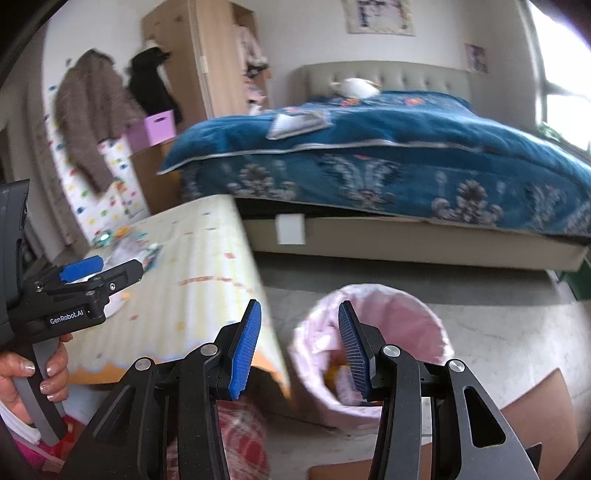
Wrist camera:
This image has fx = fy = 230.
Q: distance between the pink-lined round waste bin located at (406,329) and the point at (371,161)?
15.3 inches
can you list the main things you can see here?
there's a bed with a pillow and blue bedding, a table with a patterned cloth, a lined trash bin, a wardrobe, hanging clothes, a pink-purple box, a window, pictures on the wall and some black grippers, one held in a hand.
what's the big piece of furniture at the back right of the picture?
it's a bed with a padded headboard and blue bedding.
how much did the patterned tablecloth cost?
can't tell from the photo
Say the depth of the point at (445,268).
31.2 inches
